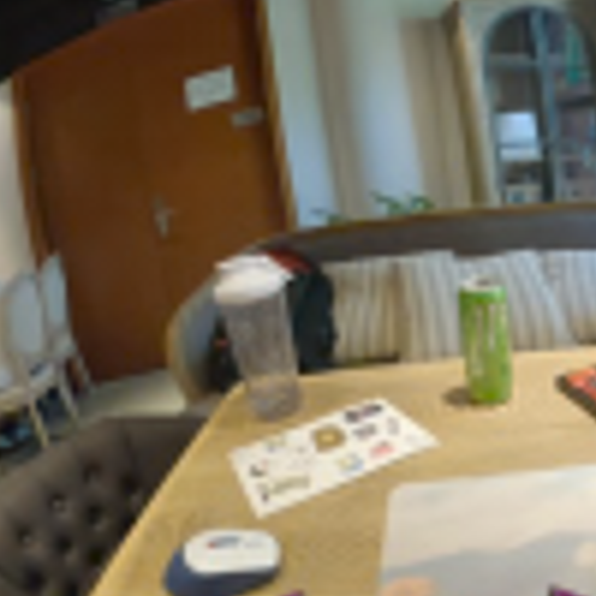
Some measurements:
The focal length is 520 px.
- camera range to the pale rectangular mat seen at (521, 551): 35.3 cm
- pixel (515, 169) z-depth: 256.6 cm
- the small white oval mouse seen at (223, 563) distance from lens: 39.5 cm
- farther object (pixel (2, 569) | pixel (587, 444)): pixel (2, 569)
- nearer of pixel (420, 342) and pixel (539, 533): pixel (539, 533)
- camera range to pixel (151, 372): 353.2 cm
